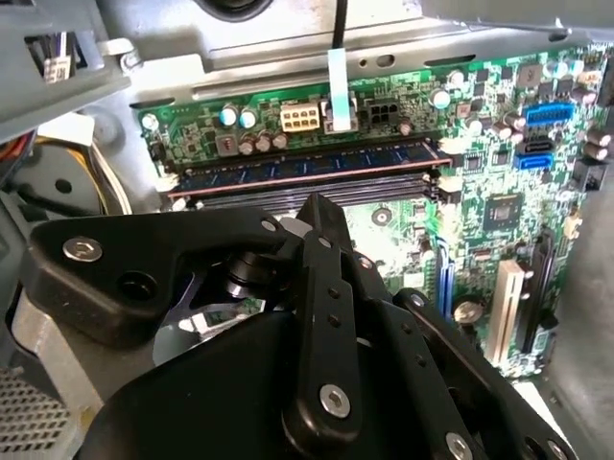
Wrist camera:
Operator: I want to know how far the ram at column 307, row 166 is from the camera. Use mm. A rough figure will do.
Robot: 188
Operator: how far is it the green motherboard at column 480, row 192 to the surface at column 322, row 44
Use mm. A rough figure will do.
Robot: 121
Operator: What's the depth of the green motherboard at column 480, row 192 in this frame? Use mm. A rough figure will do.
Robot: 220
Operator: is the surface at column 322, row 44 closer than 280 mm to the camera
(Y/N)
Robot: Y.
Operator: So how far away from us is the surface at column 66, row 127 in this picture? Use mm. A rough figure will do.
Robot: 175
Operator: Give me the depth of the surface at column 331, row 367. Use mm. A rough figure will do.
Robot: 69
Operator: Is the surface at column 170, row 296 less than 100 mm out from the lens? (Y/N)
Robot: Y.
